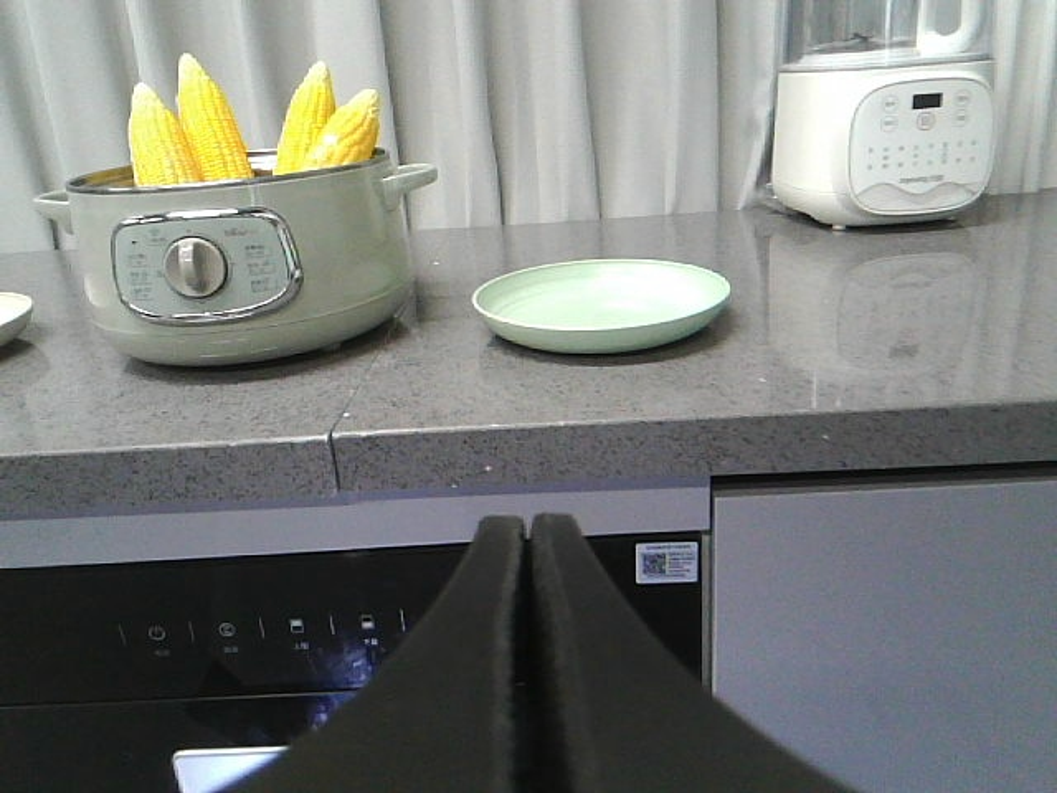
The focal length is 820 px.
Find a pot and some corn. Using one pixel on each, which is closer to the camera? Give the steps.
Pot: at (203, 273), depth ≈ 53.1 cm
Corn: at (207, 116), depth ≈ 68.8 cm
Depths: 53.1 < 68.8
Closer to the camera: pot
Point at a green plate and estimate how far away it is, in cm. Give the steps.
Location: (592, 304)
Edge pixels: (474, 306), (724, 306)
Span in the image = 724 − 474 = 250 px
Real span ≈ 18.8 cm
Depth = focal length × real span ÷ span in the image = 820 × 18.8 ÷ 250 = 61.7 cm
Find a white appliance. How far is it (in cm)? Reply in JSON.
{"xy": [886, 103], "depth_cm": 81.2}
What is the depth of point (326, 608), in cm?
54.1
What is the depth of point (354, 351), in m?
0.62
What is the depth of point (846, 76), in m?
0.82
